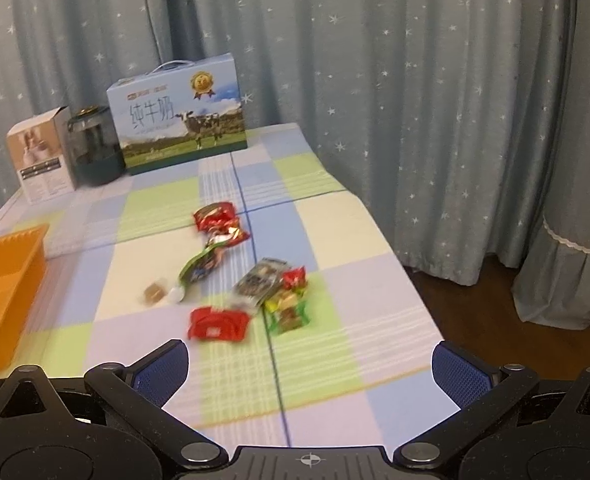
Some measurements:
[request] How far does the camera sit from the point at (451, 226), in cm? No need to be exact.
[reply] 131 centimeters
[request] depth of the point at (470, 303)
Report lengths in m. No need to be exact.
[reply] 1.36 meters
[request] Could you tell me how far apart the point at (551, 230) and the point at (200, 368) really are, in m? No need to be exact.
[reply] 1.24 meters
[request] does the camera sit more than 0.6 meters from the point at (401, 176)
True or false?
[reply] true
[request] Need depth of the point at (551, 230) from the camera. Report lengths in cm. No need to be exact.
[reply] 109 centimeters
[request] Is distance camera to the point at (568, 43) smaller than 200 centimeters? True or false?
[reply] true
